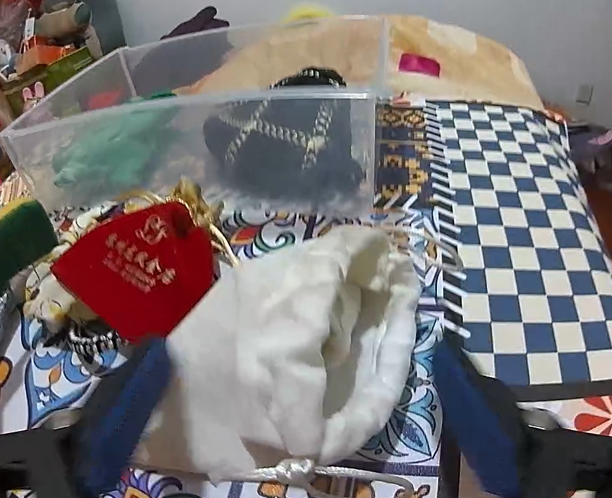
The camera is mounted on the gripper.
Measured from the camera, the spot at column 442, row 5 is 1.257 m away.
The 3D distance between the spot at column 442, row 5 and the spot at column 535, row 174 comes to 1.464 m.
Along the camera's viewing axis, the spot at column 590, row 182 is 1.205 m out.
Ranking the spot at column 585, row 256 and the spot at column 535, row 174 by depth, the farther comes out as the spot at column 535, row 174.
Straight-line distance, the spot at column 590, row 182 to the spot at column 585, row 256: 1.464 m.
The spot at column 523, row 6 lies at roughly 1.158 m from the camera.
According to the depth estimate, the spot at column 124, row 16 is 1.459 m from the camera.
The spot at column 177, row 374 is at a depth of 0.109 m.
